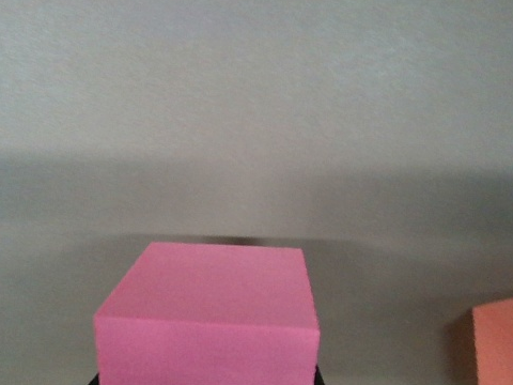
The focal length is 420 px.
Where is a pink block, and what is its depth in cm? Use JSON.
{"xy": [207, 335], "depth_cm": 11.7}
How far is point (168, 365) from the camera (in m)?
0.118
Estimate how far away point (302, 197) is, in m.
0.196
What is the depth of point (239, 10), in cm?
17.7
